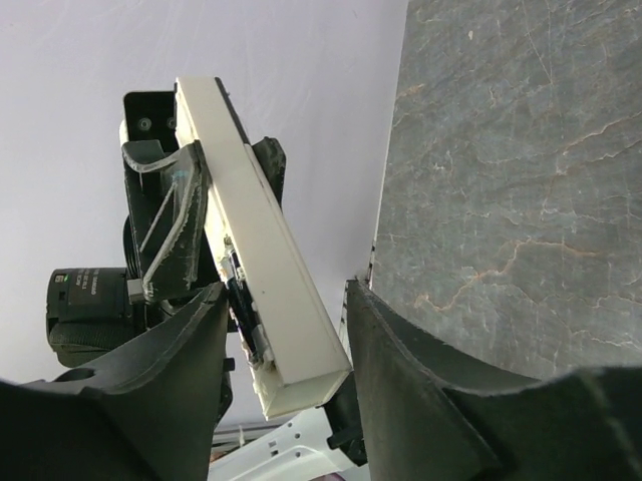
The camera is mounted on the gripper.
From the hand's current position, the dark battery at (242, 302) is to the left.
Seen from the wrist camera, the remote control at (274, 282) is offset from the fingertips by 0.4 centimeters left.
